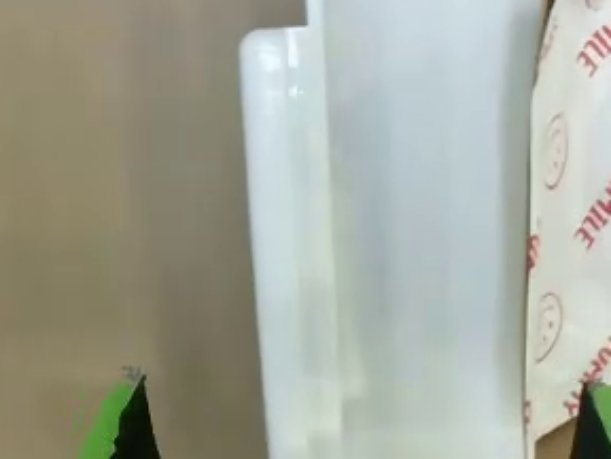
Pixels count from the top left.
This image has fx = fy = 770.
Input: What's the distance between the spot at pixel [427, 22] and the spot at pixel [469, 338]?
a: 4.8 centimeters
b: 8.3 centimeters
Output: b
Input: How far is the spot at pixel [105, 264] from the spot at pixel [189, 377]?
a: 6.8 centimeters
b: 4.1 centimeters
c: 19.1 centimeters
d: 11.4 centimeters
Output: b
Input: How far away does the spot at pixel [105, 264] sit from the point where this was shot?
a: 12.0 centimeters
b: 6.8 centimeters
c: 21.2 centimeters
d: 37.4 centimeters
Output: c
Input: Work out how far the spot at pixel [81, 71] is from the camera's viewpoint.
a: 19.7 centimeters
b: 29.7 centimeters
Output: a
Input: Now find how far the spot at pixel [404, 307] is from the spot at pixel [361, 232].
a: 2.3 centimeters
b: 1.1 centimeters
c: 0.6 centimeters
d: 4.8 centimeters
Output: a
